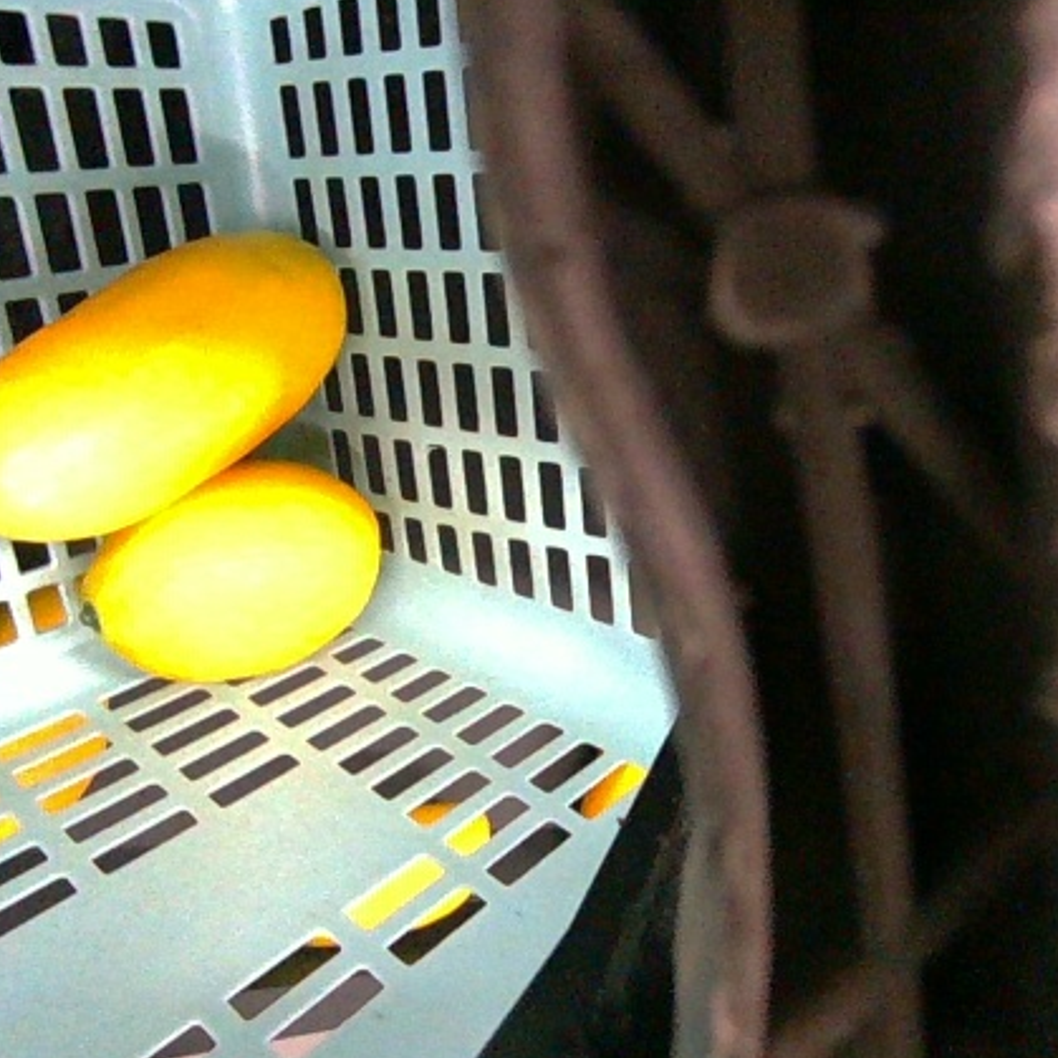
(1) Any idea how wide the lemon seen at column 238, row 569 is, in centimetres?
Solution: 8 cm
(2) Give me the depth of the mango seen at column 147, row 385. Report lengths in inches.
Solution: 10 in
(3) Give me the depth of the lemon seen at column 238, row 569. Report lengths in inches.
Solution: 11 in
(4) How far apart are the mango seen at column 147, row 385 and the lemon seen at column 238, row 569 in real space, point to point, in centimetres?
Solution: 6 cm
